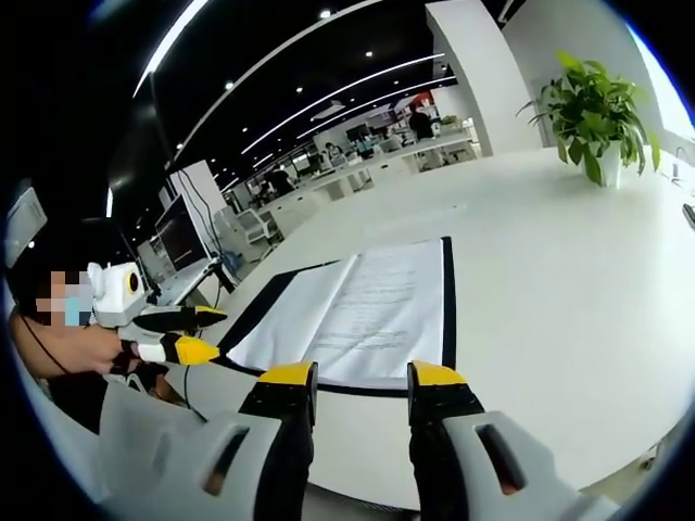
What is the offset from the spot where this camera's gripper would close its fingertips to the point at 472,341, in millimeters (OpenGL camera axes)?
(123, -21, -93)

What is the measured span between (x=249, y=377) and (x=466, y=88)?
3.121m

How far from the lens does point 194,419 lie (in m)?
0.249

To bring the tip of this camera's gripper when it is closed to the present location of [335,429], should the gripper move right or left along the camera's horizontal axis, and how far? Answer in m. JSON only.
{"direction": "left", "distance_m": 0.026}

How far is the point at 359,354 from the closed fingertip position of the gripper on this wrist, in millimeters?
142

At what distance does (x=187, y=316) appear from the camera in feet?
0.768

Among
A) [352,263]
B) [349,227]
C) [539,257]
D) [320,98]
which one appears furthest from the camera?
[320,98]

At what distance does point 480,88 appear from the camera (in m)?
1.675

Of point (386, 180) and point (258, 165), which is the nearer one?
point (386, 180)

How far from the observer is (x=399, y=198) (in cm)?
80.0

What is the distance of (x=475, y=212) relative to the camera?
0.467 meters

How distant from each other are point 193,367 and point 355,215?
0.711 metres

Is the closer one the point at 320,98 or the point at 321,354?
the point at 321,354

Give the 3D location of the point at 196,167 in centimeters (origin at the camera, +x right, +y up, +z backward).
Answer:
(-330.3, 201.5, -354.9)

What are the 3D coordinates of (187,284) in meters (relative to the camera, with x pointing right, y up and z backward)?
(-0.500, -0.057, -0.542)

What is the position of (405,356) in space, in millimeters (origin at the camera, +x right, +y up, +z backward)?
(52, -98, -229)

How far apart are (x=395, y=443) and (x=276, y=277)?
21.81 inches

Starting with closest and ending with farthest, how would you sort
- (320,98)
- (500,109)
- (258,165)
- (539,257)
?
(539,257) < (500,109) < (320,98) < (258,165)

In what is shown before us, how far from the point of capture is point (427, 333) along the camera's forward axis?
24.3 cm

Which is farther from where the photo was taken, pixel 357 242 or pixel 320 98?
pixel 320 98

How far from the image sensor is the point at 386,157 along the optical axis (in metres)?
2.524

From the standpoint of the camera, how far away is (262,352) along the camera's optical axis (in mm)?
348

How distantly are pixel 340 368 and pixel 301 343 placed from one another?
0.098 meters

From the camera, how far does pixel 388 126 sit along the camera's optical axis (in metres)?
4.318

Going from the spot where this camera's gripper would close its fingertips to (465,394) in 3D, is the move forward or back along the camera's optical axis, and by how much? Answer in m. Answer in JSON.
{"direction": "back", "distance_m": 0.055}

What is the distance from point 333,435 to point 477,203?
0.559 meters

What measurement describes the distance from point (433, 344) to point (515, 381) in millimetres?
99
